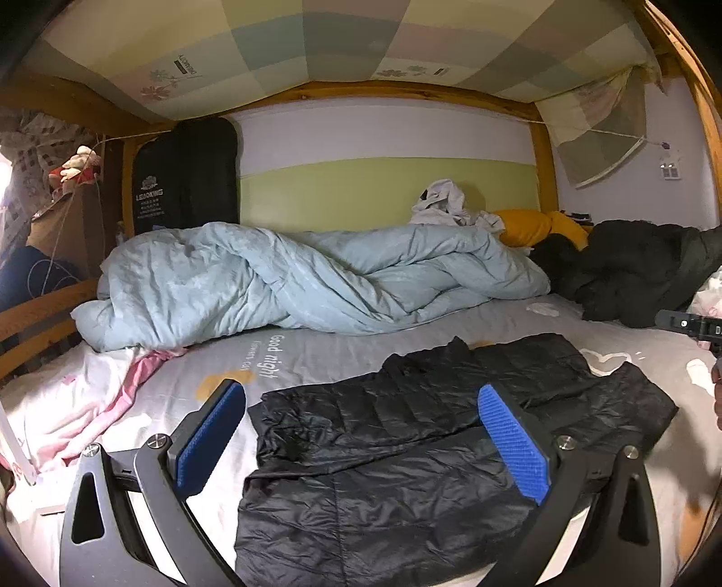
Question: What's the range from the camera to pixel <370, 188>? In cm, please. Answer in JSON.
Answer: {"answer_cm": 106.8}

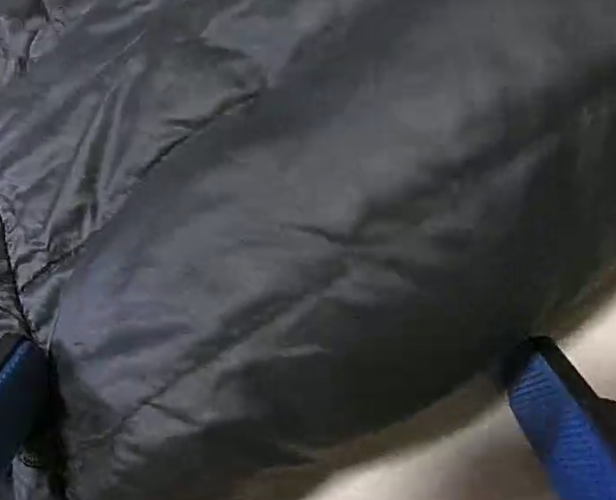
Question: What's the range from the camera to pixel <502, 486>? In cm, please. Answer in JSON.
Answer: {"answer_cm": 11.2}

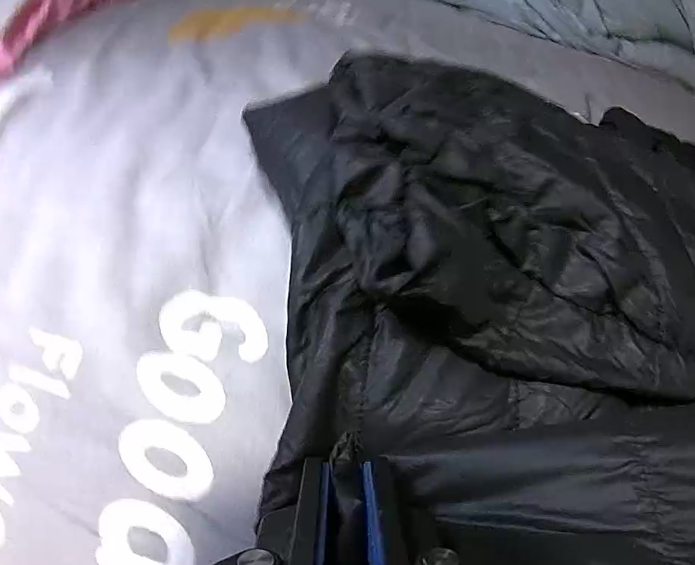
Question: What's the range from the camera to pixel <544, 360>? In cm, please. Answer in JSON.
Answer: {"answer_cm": 12.8}

